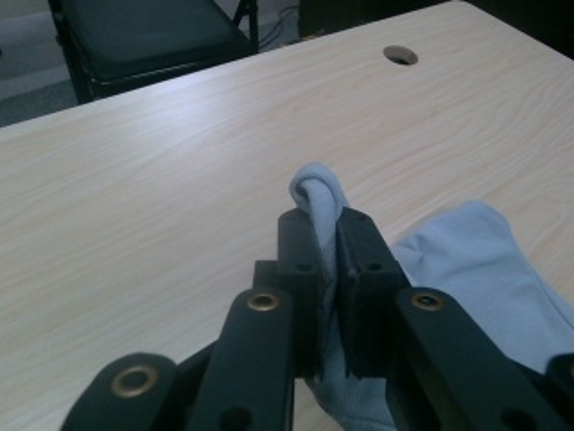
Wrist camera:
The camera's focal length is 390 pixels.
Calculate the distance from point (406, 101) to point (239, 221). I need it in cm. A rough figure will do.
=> 27 centimetres or so.
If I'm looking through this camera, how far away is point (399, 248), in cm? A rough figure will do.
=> Roughly 32 centimetres.
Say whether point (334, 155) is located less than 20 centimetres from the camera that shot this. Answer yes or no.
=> no
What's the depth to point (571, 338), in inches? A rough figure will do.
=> 12 inches, roughly.
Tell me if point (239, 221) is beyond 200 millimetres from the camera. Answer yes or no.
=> yes
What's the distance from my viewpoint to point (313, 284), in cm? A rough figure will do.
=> Roughly 8 centimetres from the viewpoint.
